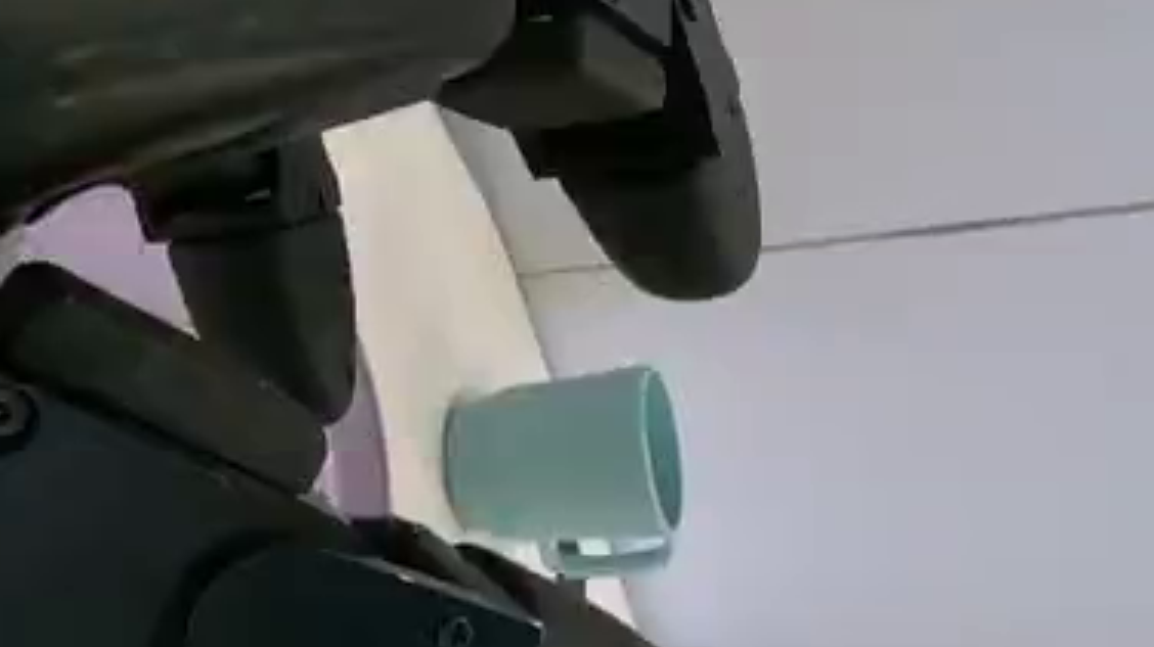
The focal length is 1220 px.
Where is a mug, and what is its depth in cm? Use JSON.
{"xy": [560, 461], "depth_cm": 54.9}
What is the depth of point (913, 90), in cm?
57.1
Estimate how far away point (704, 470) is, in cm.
77.6
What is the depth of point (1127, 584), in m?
0.746
